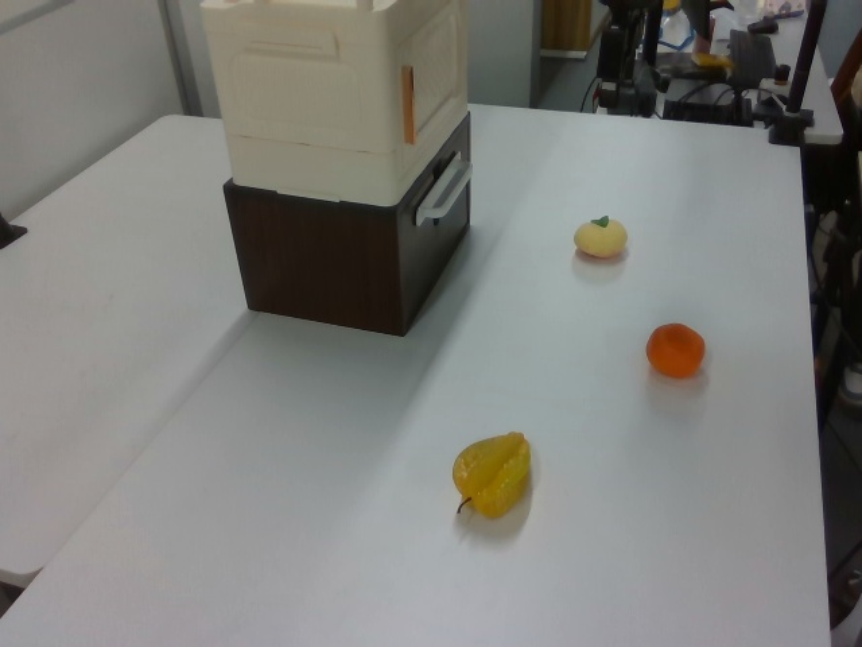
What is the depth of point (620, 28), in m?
0.944
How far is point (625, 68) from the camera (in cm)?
107.7
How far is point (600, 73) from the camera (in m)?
0.973
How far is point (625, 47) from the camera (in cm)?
99.2
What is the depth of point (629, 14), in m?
0.959
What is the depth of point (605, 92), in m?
1.003
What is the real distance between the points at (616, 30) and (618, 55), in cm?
2.9
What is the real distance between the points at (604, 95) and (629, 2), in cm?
10.9
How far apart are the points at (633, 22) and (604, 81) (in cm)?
7.8
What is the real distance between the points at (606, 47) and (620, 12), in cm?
4.5
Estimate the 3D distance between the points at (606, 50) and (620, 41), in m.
0.019
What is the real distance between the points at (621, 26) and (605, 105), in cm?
9.8
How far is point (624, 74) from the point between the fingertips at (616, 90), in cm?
4.4
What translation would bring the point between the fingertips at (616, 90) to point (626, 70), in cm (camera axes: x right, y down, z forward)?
1.9, -3.3, 2.3
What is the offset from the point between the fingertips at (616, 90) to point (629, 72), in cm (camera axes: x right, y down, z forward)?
2.3, -3.1, 2.3
